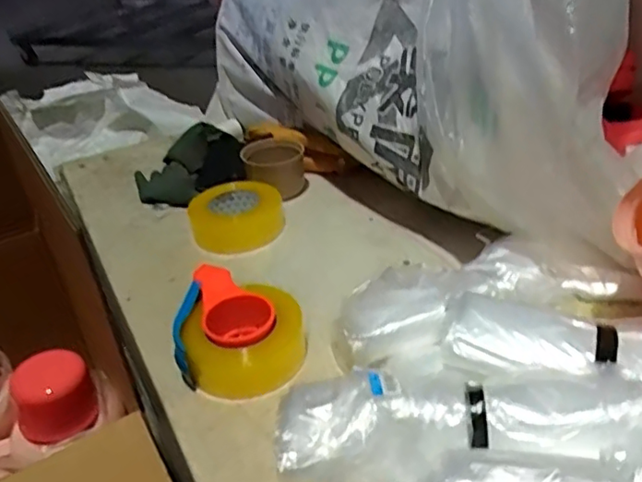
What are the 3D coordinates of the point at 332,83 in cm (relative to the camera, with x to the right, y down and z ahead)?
(1.6, -22.3, 84.9)

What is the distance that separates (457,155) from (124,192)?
509 millimetres

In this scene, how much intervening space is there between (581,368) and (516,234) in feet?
0.68

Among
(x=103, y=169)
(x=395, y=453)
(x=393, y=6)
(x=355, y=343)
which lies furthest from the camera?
(x=103, y=169)

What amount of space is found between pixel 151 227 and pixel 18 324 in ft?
0.75

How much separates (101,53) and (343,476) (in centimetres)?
175.9

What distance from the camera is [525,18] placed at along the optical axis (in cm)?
61.8

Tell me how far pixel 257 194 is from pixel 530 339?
0.45m

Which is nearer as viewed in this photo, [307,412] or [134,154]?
[307,412]

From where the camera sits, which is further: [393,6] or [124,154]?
[124,154]

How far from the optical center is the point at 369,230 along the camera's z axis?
834 mm

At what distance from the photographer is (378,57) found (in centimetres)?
82.5

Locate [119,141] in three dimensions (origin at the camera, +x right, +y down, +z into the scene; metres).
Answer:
(-0.364, -0.179, 1.079)

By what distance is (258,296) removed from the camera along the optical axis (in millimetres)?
645

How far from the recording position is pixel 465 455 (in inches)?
17.33

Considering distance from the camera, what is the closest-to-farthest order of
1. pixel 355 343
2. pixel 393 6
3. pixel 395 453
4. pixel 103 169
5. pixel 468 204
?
pixel 395 453 → pixel 355 343 → pixel 468 204 → pixel 393 6 → pixel 103 169

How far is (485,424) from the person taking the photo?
1.577ft

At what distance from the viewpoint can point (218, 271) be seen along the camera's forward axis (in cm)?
68.7

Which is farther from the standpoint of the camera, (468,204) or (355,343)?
(468,204)

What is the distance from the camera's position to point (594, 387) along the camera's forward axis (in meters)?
0.48

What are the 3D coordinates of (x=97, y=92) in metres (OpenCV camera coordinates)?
(-0.396, -0.262, 1.060)

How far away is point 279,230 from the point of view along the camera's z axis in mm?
839

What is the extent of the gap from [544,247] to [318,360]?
0.28 metres
